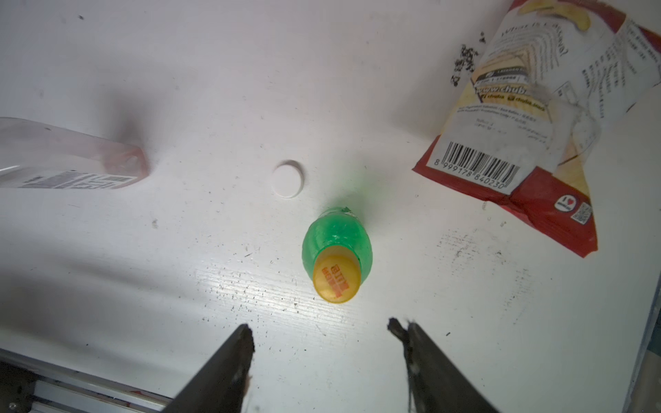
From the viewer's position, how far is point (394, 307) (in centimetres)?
29.7

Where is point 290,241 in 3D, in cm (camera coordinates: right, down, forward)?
(-5.0, 4.5, 30.1)

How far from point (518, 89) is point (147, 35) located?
0.42 meters

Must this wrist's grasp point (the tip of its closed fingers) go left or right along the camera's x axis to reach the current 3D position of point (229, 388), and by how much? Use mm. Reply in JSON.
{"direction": "left", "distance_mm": 33}

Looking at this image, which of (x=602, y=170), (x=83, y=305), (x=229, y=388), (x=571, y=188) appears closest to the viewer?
(x=229, y=388)

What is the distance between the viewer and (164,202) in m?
0.31

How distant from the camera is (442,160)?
0.668 ft

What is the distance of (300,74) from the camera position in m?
0.29

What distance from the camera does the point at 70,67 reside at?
1.010ft

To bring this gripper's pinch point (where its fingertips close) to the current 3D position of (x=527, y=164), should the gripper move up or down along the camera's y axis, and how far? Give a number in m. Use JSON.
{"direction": "up", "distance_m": 0.081}

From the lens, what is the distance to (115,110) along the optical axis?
307 millimetres

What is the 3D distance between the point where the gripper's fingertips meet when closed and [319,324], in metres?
0.23

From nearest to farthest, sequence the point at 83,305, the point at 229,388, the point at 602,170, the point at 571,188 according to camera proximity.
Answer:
the point at 229,388 < the point at 571,188 < the point at 602,170 < the point at 83,305

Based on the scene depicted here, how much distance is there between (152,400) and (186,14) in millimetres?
485

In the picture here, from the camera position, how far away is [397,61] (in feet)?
0.94

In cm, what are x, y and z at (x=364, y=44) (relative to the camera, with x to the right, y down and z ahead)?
(4.4, -18.5, 28.9)

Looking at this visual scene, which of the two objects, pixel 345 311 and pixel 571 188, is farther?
pixel 345 311

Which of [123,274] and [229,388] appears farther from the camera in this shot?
[123,274]

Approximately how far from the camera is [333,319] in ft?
0.99

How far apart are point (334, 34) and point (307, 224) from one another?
22.6cm

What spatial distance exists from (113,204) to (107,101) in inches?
5.02

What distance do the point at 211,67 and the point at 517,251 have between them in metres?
0.44

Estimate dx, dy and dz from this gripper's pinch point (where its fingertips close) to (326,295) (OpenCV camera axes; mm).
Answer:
(-2, 0, 43)

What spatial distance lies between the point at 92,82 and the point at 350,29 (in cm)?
34.7

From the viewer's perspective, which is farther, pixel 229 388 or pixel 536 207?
pixel 536 207

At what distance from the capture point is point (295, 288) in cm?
30.3

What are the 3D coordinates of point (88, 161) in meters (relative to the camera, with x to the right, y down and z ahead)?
(-0.238, -0.039, 0.229)
